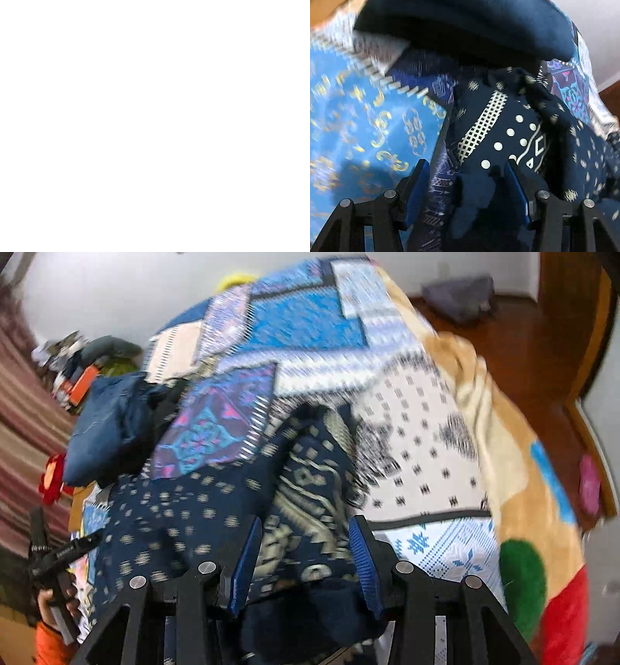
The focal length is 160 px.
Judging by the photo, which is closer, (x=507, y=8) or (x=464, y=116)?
(x=507, y=8)

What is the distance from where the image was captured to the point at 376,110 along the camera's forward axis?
0.12 meters

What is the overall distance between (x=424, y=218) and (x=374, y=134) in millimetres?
82

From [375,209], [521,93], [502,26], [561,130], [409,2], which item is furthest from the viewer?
[521,93]

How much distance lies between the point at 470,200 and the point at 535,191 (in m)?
0.06

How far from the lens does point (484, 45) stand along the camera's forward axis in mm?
147

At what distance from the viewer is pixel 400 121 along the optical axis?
12.9 centimetres

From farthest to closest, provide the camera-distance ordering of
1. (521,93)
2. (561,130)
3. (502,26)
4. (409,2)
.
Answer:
(521,93) > (561,130) > (502,26) > (409,2)

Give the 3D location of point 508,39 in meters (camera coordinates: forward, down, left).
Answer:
(0.126, -0.077, -0.039)

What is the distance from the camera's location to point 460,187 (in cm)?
12.5

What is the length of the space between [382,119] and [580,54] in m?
0.71

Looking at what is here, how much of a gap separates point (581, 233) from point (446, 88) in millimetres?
162

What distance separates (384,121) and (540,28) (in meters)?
0.15

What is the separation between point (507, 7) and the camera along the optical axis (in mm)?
93

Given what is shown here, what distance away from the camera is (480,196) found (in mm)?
120

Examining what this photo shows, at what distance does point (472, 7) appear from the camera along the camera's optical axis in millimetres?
92

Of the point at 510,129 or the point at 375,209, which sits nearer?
the point at 375,209

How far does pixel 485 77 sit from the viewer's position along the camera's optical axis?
6.40 inches

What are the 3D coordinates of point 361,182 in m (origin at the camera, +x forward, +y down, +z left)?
(0.101, 0.044, 0.079)

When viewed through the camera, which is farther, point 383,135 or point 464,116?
point 464,116

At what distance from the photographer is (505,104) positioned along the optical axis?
149 mm

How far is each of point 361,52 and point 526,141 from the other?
178 millimetres

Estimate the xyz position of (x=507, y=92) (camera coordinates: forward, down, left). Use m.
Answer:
(0.164, -0.036, -0.045)
